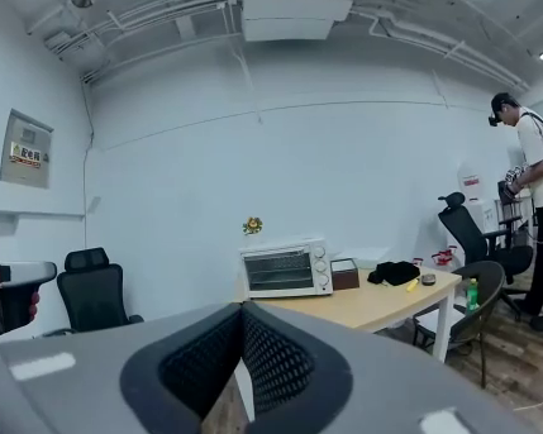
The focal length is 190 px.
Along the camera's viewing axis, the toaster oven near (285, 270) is 0.88 m out.
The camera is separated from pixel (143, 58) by 1.37 m.
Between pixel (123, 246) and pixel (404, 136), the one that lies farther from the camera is pixel (404, 136).
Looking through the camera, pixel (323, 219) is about 1.64 m away.
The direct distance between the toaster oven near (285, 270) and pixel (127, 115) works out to 2.08 m.
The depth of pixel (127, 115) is 1.47 m.
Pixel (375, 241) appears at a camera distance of 1.69 m.
